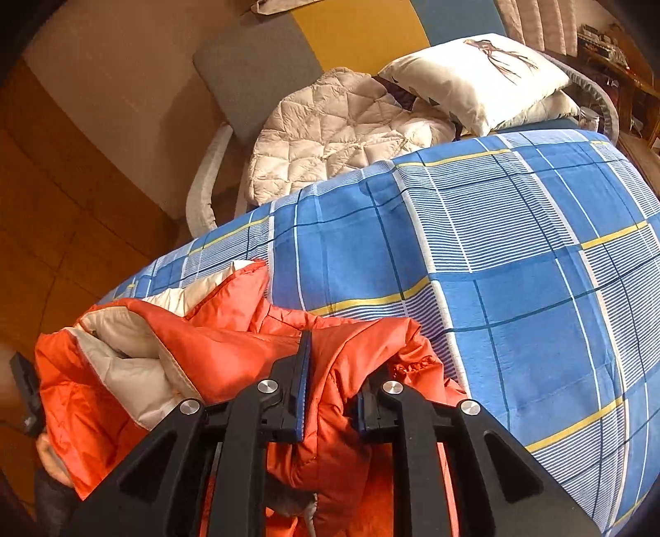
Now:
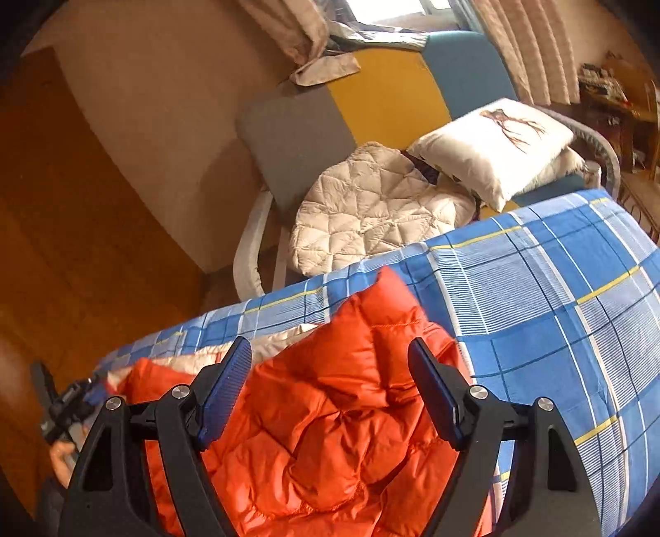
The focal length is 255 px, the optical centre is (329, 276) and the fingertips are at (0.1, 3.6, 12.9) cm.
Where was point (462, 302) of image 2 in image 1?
[436, 230]
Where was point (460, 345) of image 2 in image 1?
[433, 285]
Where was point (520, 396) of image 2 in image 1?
[513, 359]
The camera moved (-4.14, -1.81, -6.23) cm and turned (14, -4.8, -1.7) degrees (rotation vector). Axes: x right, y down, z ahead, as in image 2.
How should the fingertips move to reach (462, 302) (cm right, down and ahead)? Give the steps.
Match in image 1: (436, 230)
Lens distortion: too large to triangulate
Estimated depth ≈ 28.0 cm
Right of the camera ≈ 16.1 cm
Down from the camera ≈ 3.3 cm
From the fingertips = (right, down, depth) − fingertips = (16.1, 3.3, 28.0) − (0.1, 3.6, 12.9) = (16.0, -0.3, 15.1) cm
Between the fingers? no
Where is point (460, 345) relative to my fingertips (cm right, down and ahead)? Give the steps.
Match in image 1: (433, 285)
Lens distortion: too large to triangulate
Estimated depth ≈ 23.9 cm
Right of the camera ≈ 13.9 cm
Down from the camera ≈ 7.3 cm
From the fingertips = (right, down, depth) − fingertips = (13.9, 7.3, 23.9) − (0.1, 3.6, 12.9) = (13.8, 3.7, 11.0) cm
Between the fingers? no
